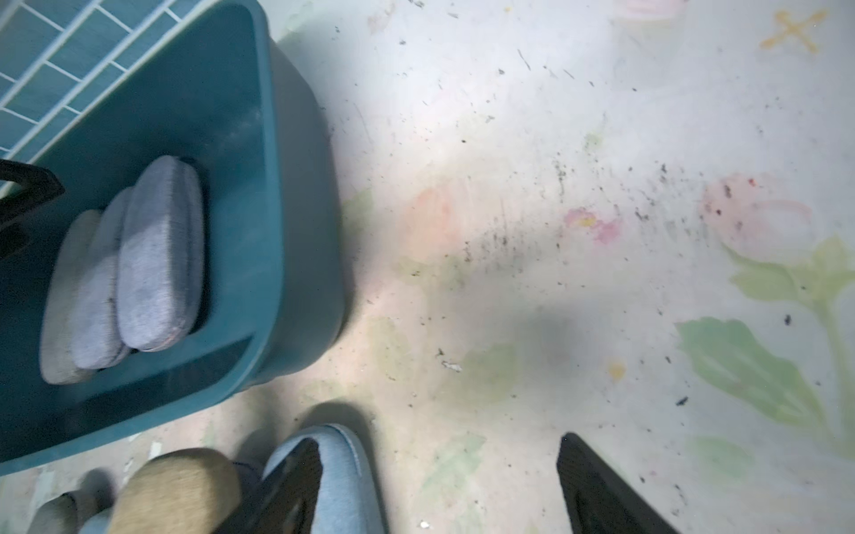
Q: Picture-wise, does getting the rounded woven lavender case at x=161, y=254 to the teal tub at x=217, y=103 require moving it down or up?
A: up
Q: What lateral direction in this image must the rounded woven lavender case at x=161, y=254 travel to become aligned with the gripper?
A: right
Q: Alignment check: must the teal tub at x=217, y=103 move left or right in the picture to be in line with the fixed gripper?
A: right
Q: Does moving the gripper forward 14 inches result in the fingertips passing the rounded woven lavender case at x=161, y=254? Write 1 for yes and 0 for no.
A: 1
